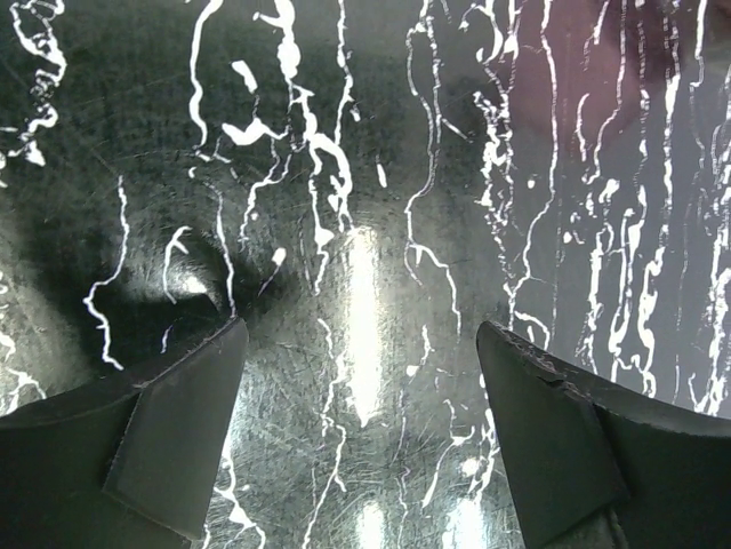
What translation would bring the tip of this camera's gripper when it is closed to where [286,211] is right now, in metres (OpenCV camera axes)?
(-0.030, -0.046, 0.028)

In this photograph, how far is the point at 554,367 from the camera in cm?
10.3

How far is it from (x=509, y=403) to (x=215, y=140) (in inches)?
5.19

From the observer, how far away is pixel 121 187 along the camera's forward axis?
0.146 meters

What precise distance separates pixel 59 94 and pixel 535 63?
0.737 ft

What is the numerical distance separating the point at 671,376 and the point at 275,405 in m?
0.356

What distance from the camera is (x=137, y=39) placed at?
0.471 ft

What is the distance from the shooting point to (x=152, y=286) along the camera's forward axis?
0.508 feet

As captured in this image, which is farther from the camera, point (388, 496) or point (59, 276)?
point (388, 496)

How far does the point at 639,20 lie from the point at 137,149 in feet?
1.052

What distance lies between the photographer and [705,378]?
416 mm

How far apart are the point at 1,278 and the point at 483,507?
261 mm

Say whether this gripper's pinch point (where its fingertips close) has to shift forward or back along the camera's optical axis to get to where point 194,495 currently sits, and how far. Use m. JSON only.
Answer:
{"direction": "back", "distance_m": 0.040}

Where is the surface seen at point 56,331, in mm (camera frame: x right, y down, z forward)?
(-99, 17, 141)

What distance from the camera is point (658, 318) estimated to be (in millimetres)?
353

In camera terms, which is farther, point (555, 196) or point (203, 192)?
point (555, 196)

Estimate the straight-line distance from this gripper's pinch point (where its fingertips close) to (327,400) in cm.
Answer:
6.2

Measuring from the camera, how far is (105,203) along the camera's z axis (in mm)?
144

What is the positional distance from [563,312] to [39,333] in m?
0.271

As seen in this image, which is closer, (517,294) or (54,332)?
(54,332)

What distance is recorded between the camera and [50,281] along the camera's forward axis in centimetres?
13.9

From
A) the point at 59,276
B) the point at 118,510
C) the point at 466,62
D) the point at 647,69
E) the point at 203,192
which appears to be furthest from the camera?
the point at 647,69

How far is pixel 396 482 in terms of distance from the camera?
0.225 meters

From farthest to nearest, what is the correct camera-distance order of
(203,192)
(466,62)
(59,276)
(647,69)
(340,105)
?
(647,69)
(466,62)
(340,105)
(203,192)
(59,276)

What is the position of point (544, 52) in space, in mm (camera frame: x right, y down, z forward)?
(99, -126, 246)

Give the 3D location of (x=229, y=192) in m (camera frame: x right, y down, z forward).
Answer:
(-0.051, -0.032, 0.165)

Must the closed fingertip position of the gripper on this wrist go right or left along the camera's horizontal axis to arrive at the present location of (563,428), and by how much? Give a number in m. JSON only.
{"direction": "right", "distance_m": 0.041}
